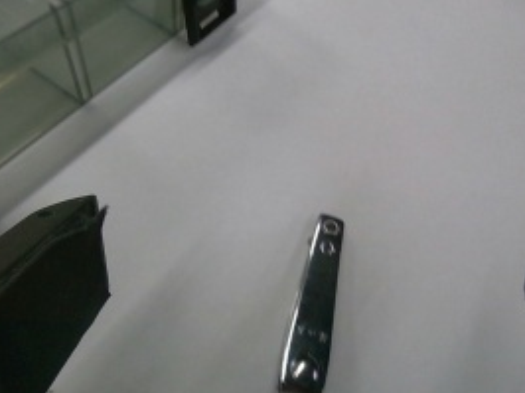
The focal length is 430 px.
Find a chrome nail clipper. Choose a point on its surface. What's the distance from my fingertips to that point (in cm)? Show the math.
Where the fingertips would meet: pixel (308, 211), depth ≈ 11.2 cm
Chrome nail clipper: pixel (310, 309), depth ≈ 12.2 cm
Forward = object depth − fingertip depth = 12.2 − 11.2 = 1.0 cm
Right of the fingertips ≈ 0.2 cm
Down from the fingertips ≈ 2.8 cm
Total distance = √(forward² + right² + down²) = √(1.0² + 0.2² + 2.8²) = 3.0 cm
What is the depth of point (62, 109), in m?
0.145
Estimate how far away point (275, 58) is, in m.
0.179
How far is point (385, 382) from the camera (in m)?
0.126
